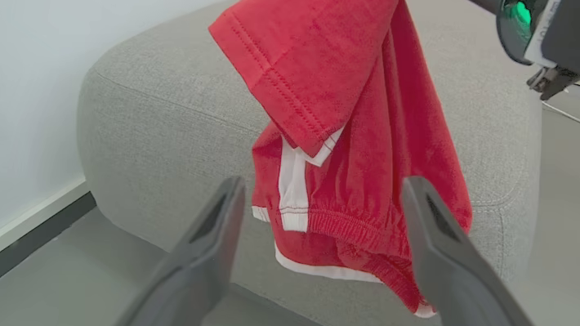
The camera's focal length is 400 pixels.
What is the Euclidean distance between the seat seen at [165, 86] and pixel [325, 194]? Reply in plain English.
My estimate is 310 mm.
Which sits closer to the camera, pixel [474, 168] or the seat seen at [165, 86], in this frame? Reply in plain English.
pixel [474, 168]
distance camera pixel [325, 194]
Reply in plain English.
Depth: 191 mm.
